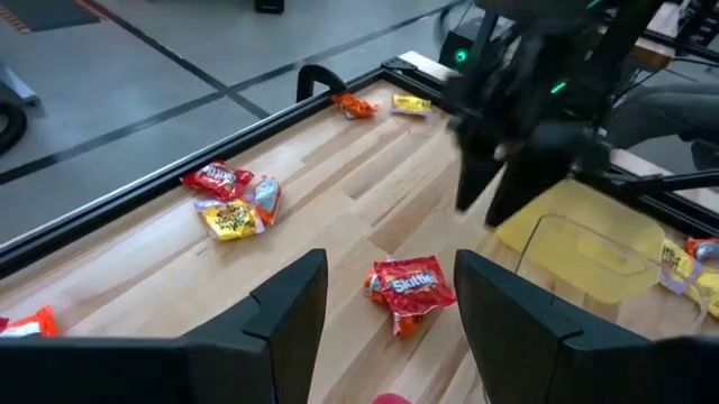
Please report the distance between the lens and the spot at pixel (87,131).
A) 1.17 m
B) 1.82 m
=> B)
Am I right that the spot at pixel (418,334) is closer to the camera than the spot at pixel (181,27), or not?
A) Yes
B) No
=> A)
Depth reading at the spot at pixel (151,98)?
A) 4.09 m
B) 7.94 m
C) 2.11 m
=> C)
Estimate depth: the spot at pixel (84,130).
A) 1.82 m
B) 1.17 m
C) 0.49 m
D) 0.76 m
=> A)
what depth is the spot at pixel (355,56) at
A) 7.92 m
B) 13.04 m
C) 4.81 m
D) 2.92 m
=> D)
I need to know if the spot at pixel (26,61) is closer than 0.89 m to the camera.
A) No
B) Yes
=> A)
